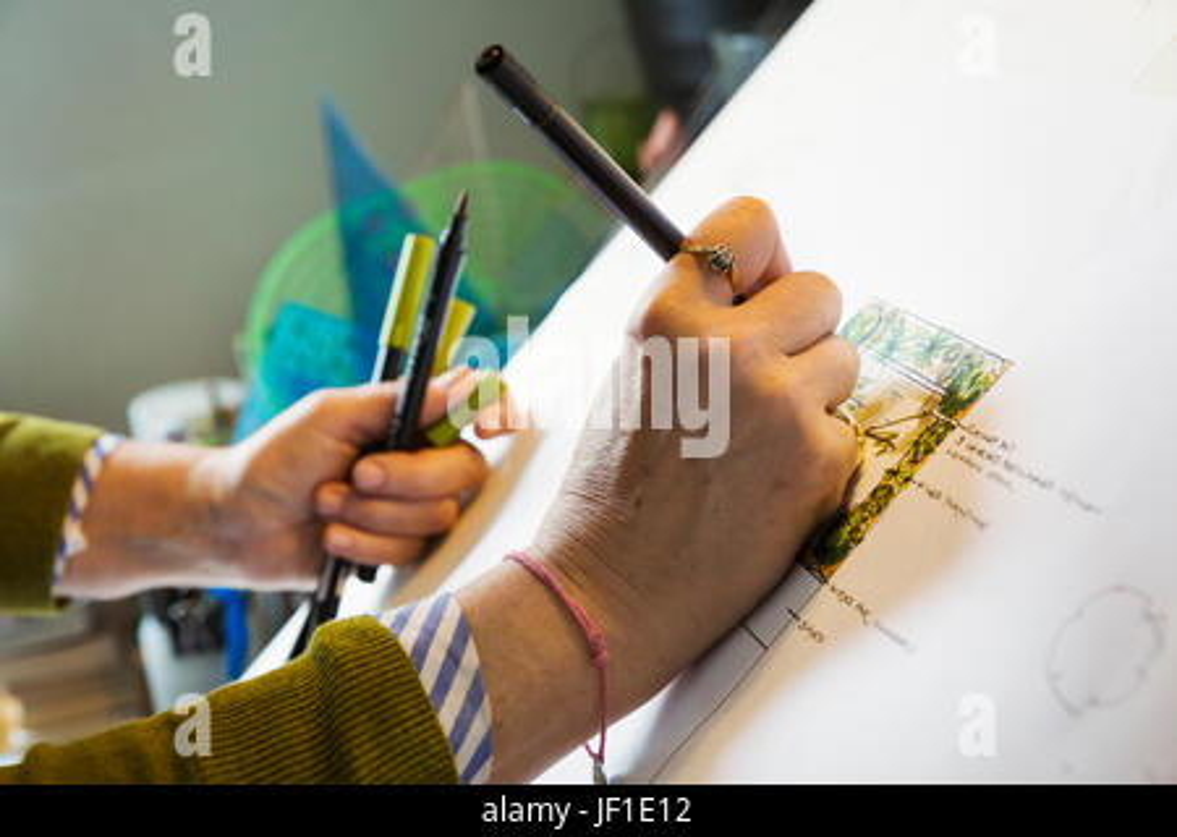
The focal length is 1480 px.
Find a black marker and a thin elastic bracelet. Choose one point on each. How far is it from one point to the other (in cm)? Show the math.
Black marker: pixel (579, 150), depth: about 45.8 cm
Thin elastic bracelet: pixel (592, 649), depth: about 44.2 cm
Offset in the image plane: about 15.2 cm
Depth offset = 45.8 - 44.2 = 1.6 cm
Distance = sqrt(offset in the image plane^2 + depth offset^2) = sqrt(15.2^2 + 1.6^2) = 15.3 cm
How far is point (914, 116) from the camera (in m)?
0.497
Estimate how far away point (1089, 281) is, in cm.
42.5
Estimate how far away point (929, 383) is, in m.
0.444
